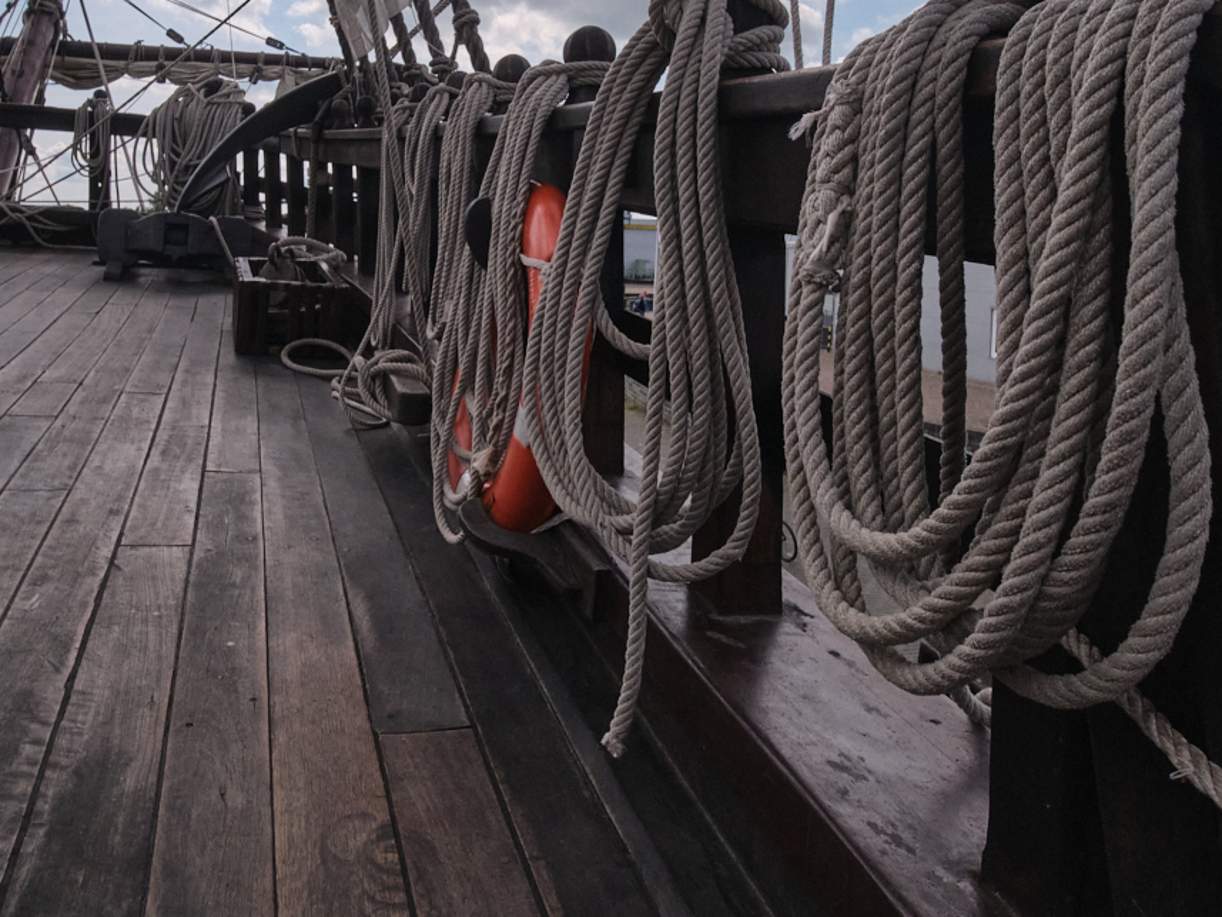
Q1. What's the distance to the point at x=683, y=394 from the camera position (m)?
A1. 1.7 m

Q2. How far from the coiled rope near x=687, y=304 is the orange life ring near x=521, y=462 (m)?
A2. 0.6 m

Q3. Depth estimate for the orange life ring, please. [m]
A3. 2.3 m

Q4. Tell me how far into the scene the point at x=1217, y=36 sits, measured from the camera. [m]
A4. 1.0 m

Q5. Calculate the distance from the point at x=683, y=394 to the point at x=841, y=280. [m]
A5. 0.4 m

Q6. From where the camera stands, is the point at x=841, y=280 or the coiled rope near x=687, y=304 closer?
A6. The point at x=841, y=280

